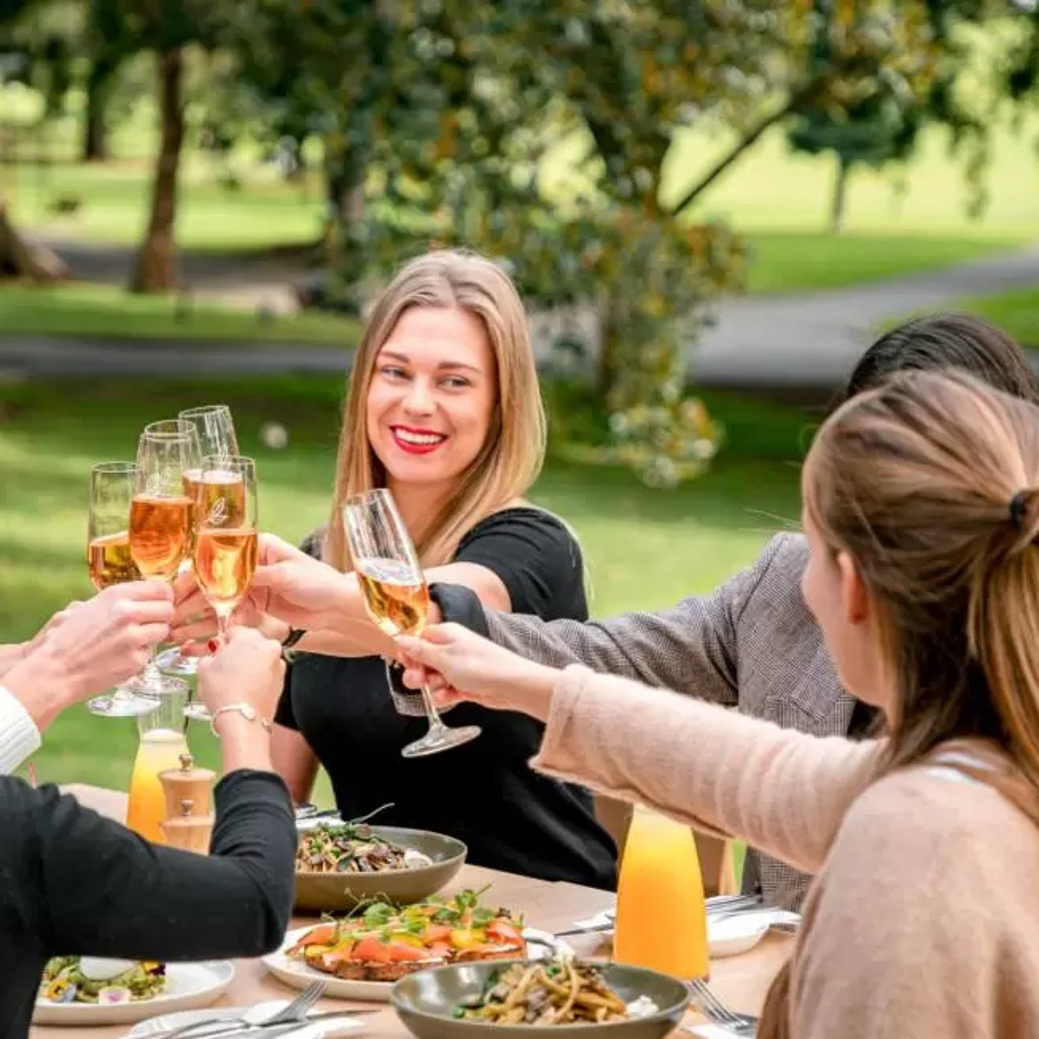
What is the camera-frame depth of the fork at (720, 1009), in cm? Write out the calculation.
Opposite edges: (686, 984), (754, 1032)
Real span parallel to the image plane ≈ 11.2 cm
Span in pixels = √((754 − 686)² + (1032 − 984)²) = 83 px
Focal length ≈ 2360 px
Distance = focal length × real span / span in pixels = 2360 × 11.2 / 83 = 318.5 cm
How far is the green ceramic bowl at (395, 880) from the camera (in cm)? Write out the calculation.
Opposite edges: (294, 876), (467, 852)
Real span parallel to the image plane ≈ 27.5 cm
Span in pixels = √((467 − 294)² + (876 − 852)²) = 175 px
Distance = focal length × real span / span in pixels = 2360 × 27.5 / 175 = 370.9 cm
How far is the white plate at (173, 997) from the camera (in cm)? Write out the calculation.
Opposite edges: (32, 1021), (235, 973)
Real span parallel to the image plane ≈ 28.9 cm
Span in pixels = √((235 − 32)² + (1021 − 973)²) = 209 px
Distance = focal length × real span / span in pixels = 2360 × 28.9 / 209 = 326.3 cm
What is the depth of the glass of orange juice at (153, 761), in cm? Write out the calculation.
Opposite edges: (169, 677), (149, 841)
Real span parallel to the image plane ≈ 26.9 cm
Span in pixels = √((169 − 149)² + (841 − 677)²) = 165 px
Distance = focal length × real span / span in pixels = 2360 × 26.9 / 165 = 384.8 cm
